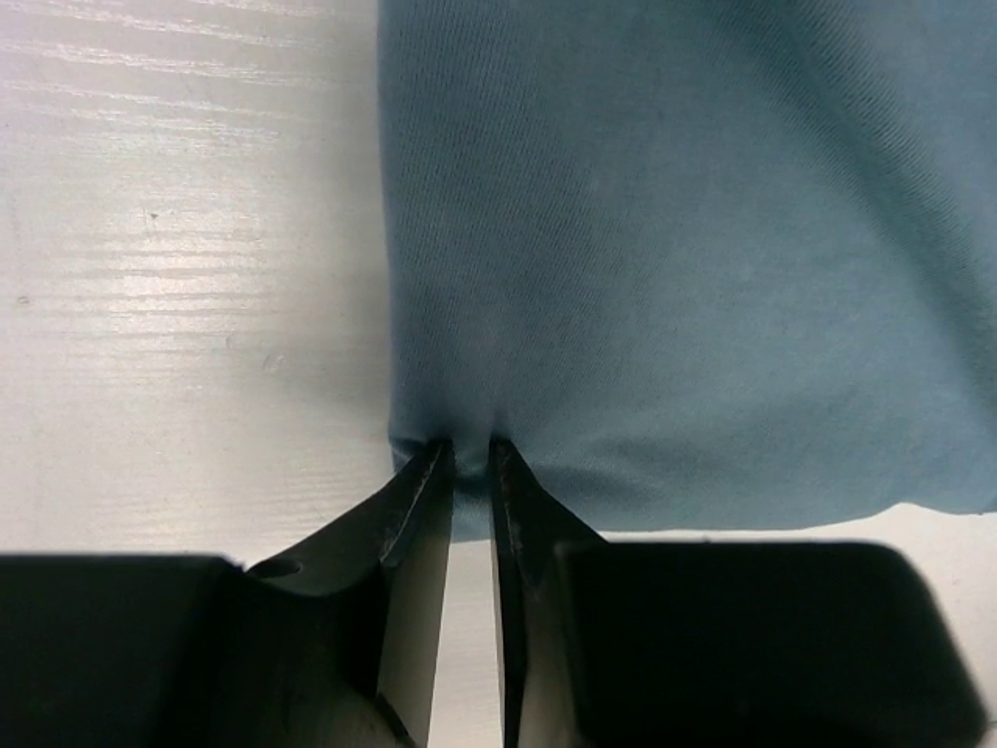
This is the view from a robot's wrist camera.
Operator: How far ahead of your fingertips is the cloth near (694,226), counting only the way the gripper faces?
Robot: 2.5 centimetres
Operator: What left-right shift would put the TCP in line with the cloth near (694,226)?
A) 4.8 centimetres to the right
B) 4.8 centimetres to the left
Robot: A) 4.8 centimetres to the right
